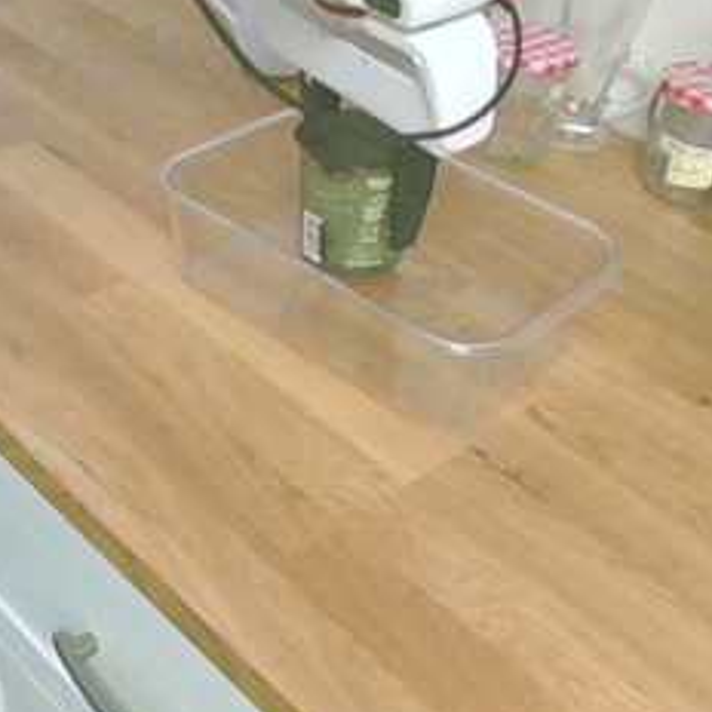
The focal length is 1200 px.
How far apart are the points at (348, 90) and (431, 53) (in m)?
0.10
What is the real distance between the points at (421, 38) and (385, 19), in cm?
2.4
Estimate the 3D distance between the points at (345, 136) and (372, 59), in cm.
11.2
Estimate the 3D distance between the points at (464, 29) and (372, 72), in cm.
7.3
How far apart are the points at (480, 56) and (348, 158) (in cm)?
18.1
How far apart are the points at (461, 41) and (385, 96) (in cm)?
7.0
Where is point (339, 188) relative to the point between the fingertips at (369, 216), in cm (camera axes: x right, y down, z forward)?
-2.0, -2.2, 2.1
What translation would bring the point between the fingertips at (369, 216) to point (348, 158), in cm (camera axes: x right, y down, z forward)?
-1.4, -4.1, 1.0
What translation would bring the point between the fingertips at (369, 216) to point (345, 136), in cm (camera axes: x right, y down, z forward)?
-1.7, -5.4, -0.2
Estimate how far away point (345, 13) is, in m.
0.69
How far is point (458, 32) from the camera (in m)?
0.65
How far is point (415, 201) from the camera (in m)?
0.76
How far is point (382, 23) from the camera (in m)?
0.67
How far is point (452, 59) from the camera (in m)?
0.65
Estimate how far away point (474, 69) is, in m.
0.66
